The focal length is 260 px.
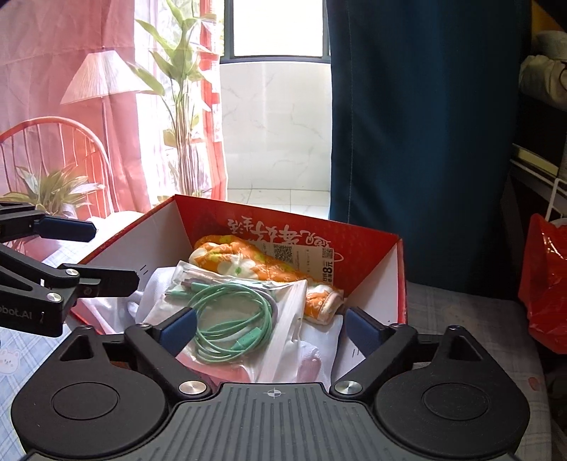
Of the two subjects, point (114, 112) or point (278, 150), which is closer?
point (114, 112)

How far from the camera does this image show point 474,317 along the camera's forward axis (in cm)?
32.2

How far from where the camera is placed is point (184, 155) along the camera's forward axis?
816mm

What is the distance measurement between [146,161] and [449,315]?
2.668 feet

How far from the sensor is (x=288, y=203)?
1869 mm

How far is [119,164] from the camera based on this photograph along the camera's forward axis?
60.2 centimetres

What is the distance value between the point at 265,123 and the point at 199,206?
1.708 metres

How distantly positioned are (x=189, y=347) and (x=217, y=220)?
188 millimetres

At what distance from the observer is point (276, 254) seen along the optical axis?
341mm

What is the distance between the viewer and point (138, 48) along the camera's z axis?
492mm

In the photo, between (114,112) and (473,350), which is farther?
(114,112)

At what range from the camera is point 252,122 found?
6.011 ft

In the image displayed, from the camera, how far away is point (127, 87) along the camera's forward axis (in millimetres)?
522

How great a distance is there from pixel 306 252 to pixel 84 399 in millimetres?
294

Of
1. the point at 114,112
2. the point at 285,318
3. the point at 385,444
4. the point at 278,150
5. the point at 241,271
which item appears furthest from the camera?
the point at 278,150

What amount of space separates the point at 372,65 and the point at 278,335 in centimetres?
35.7

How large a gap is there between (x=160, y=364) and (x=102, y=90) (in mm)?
689

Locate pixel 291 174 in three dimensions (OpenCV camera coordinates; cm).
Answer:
(16.2, -58.0, 202.7)

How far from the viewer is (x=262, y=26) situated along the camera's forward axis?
58.43 inches

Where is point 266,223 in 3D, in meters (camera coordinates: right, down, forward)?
(-0.005, -0.030, 0.325)

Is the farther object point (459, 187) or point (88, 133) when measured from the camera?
point (88, 133)

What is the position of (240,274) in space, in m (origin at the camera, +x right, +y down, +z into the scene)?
(-0.032, 0.027, 0.271)

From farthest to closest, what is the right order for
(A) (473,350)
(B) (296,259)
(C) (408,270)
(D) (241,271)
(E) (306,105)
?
1. (E) (306,105)
2. (C) (408,270)
3. (B) (296,259)
4. (D) (241,271)
5. (A) (473,350)
